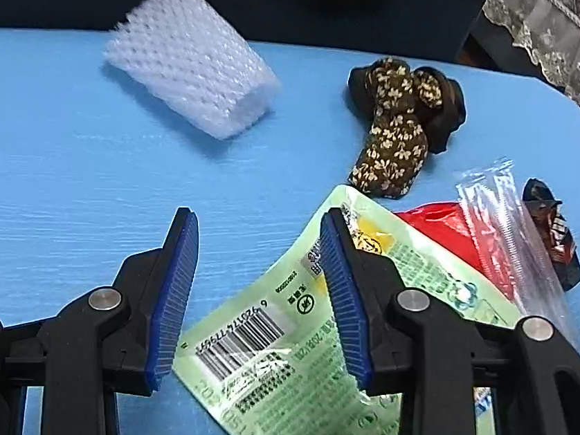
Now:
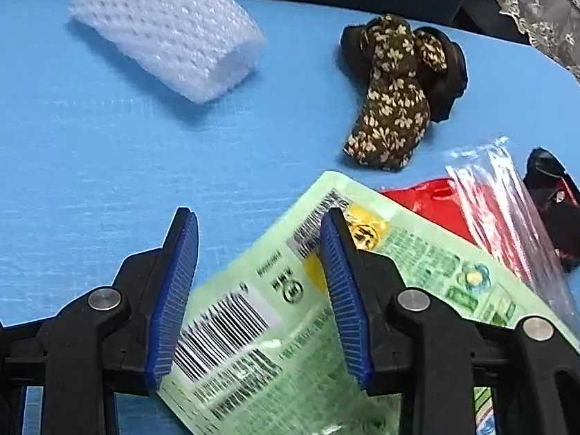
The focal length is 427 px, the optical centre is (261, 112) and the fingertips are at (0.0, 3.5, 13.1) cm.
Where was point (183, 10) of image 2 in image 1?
[206, 57]
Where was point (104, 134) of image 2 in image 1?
[134, 165]
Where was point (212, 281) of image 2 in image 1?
[236, 297]
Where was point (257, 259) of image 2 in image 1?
[275, 278]
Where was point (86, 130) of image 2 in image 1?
[120, 161]
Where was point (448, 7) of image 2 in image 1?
[452, 45]
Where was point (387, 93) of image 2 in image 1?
[388, 128]
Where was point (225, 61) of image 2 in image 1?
[243, 102]
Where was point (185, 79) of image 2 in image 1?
[208, 118]
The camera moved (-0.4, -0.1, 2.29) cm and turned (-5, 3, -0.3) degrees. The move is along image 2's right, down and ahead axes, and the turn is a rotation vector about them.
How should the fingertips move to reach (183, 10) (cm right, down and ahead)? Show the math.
In image 1: (206, 57)
Lens distortion: small
Without the rotation = (206, 57) rotated by (5, -3, 0.3) degrees = (182, 18)
Parallax in y = 18 - 10 = 8 px, too small to triangulate
Depth ≈ 16.9 cm
Right of the camera ≈ -3.2 cm
Down from the camera ≈ -4.2 cm
From the fingertips = (right, down, depth) - fingertips = (-3.2, -4.2, 16.9) - (0.0, 3.5, 13.1) = (-3.2, -7.7, 3.8) cm
Is that point where the fingertips would close? no
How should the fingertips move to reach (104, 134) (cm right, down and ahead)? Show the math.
In image 1: (134, 165)
Lens distortion: small
Without the rotation = (134, 165) rotated by (5, -3, 0.3) degrees = (110, 127)
Parallax in y = 127 - 134 = -7 px, too small to triangulate
Depth ≈ 15.5 cm
Right of the camera ≈ -6.0 cm
Down from the camera ≈ 0.8 cm
From the fingertips = (right, down, depth) - fingertips = (-6.0, 0.8, 15.5) - (0.0, 3.5, 13.1) = (-6.0, -2.7, 2.4) cm
Is that point where the fingertips would close? no
